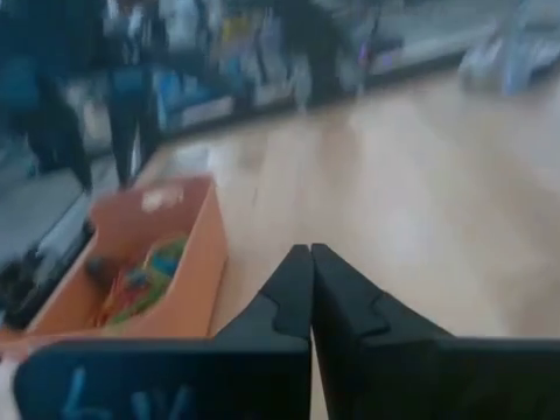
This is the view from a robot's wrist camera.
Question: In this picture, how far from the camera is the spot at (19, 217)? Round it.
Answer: 2.56 m

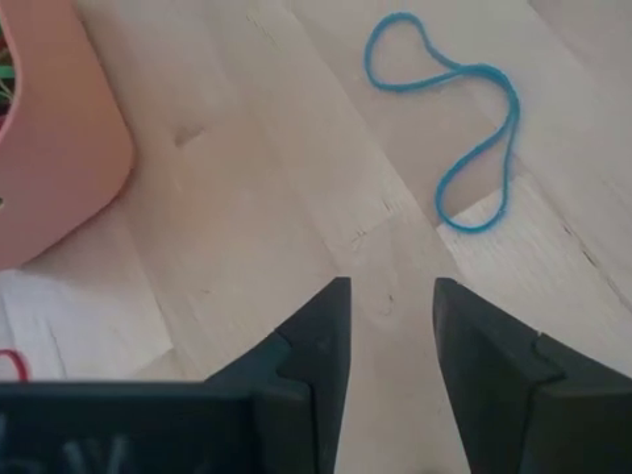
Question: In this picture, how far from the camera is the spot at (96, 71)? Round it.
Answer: 0.25 m

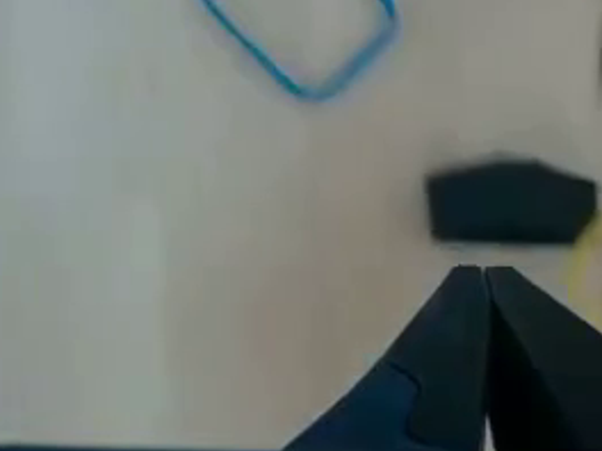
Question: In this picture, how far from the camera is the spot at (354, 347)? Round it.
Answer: 0.23 m

